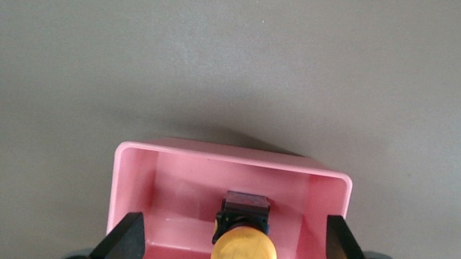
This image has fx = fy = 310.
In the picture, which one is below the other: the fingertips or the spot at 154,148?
the fingertips
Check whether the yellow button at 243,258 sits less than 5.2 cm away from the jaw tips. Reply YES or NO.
YES
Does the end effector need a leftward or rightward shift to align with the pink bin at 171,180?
left
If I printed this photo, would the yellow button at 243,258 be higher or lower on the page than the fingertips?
lower
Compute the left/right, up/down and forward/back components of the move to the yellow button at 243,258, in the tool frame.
right: 0.2 cm, then down: 2.9 cm, then forward: 1.3 cm
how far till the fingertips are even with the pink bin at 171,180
9.4 cm
